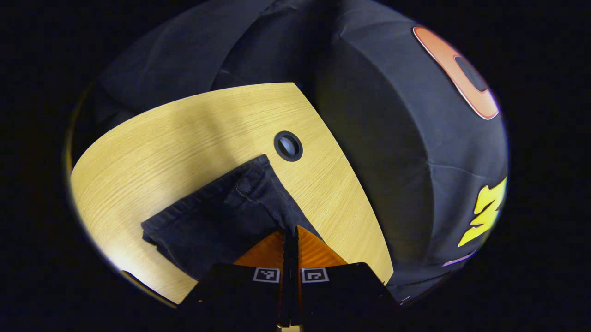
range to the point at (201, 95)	158 millimeters
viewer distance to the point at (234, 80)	404 millimeters
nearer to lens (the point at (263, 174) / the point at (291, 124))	the point at (263, 174)
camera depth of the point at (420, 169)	230 millimeters
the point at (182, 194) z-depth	118 millimeters
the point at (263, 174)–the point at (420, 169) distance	310 millimeters
